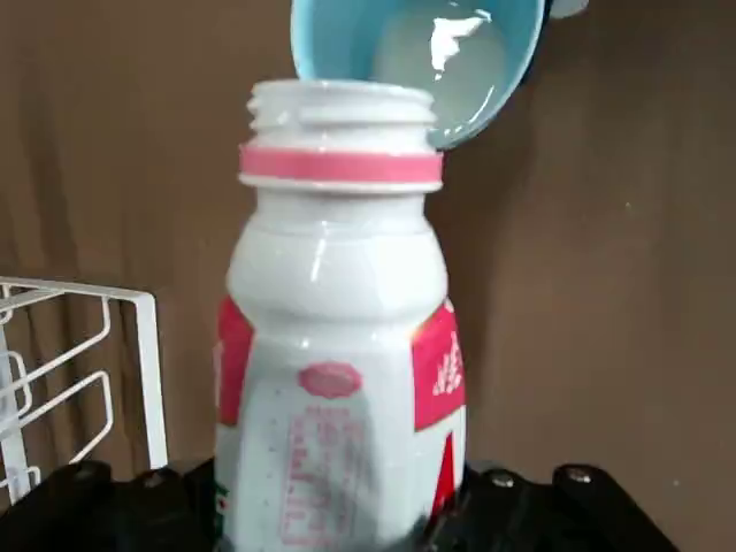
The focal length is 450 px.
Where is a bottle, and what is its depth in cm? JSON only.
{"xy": [340, 344], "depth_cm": 7.6}
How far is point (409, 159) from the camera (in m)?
0.08
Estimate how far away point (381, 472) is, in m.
0.08
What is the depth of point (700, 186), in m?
0.19
